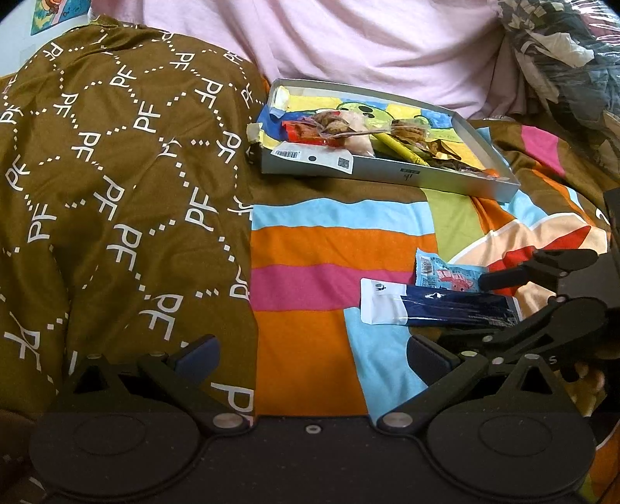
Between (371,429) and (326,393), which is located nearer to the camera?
(371,429)

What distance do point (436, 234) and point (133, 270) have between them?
0.963 feet

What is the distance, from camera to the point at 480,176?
1.011 feet

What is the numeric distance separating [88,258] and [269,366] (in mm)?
155

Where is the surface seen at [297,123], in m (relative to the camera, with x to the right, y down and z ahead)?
(-0.020, -0.177, 0.325)

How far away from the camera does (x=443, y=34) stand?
0.409 metres

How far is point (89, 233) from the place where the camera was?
0.173 metres

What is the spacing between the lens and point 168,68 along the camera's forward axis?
0.804 ft

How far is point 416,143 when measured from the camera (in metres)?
0.326

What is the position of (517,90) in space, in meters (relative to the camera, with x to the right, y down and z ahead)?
(0.493, -0.427, 0.471)

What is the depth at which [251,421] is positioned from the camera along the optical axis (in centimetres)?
6.0

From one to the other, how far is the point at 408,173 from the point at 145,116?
0.964 feet

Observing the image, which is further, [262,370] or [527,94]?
[527,94]

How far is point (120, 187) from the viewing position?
0.206 m

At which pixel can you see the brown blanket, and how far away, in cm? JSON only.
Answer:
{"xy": [116, 175], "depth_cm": 20.0}

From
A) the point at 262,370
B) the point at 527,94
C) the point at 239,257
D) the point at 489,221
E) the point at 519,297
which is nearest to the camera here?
the point at 262,370

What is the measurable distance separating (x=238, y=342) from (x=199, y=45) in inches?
13.94

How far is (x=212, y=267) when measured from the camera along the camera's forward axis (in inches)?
8.23
